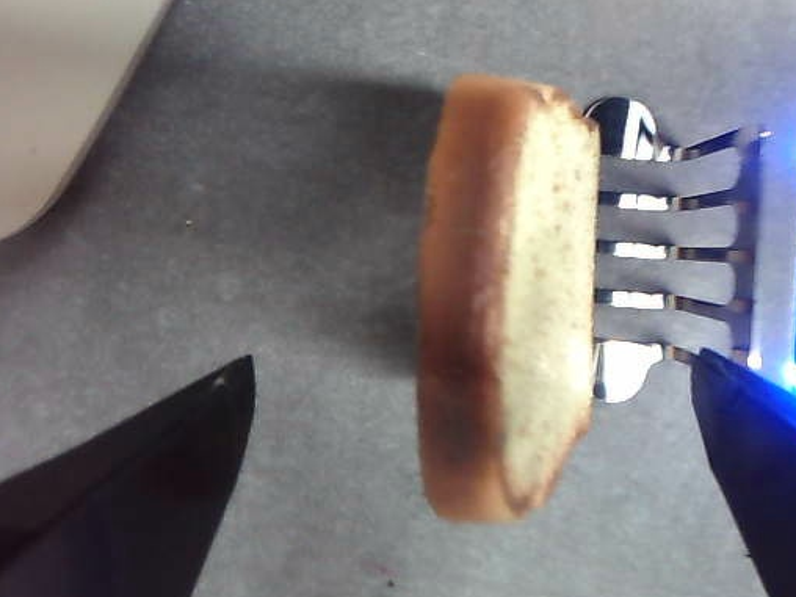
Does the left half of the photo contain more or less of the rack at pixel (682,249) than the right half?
Less.
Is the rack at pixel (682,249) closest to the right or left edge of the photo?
Right.
